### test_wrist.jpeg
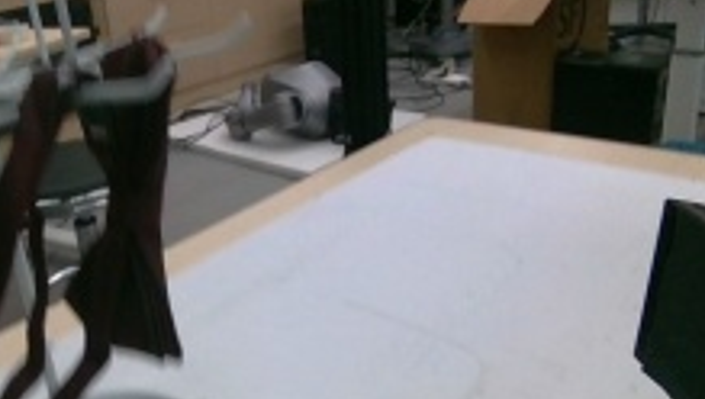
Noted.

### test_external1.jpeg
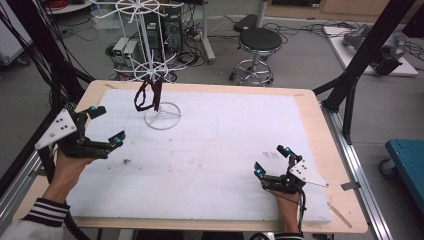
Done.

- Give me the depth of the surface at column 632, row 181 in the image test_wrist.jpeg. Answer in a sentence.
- In camera coordinates, the surface at column 632, row 181 in the image test_wrist.jpeg has a depth of 65.0 centimeters.
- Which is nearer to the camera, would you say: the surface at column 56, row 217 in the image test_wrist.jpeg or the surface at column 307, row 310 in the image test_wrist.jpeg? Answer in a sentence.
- In the comparison between the surface at column 56, row 217 in the image test_wrist.jpeg and the surface at column 307, row 310 in the image test_wrist.jpeg, the closer to the camera is the surface at column 307, row 310 in the image test_wrist.jpeg.
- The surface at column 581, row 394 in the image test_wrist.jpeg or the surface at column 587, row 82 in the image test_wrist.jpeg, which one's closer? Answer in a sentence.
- Between the surface at column 587, row 82 in the image test_wrist.jpeg and the surface at column 581, row 394 in the image test_wrist.jpeg, the lens is nearest to the surface at column 581, row 394 in the image test_wrist.jpeg.
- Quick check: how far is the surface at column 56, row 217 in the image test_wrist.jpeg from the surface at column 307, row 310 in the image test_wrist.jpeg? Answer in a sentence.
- The surface at column 56, row 217 in the image test_wrist.jpeg and the surface at column 307, row 310 in the image test_wrist.jpeg sit about 86.8 centimeters from each other.
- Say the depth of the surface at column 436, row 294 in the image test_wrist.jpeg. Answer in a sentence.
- Along the camera's viewing axis, the surface at column 436, row 294 in the image test_wrist.jpeg is 49.2 centimeters out.
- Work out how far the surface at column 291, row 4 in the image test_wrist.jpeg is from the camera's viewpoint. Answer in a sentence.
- The surface at column 291, row 4 in the image test_wrist.jpeg is at a depth of 348.3 centimeters.
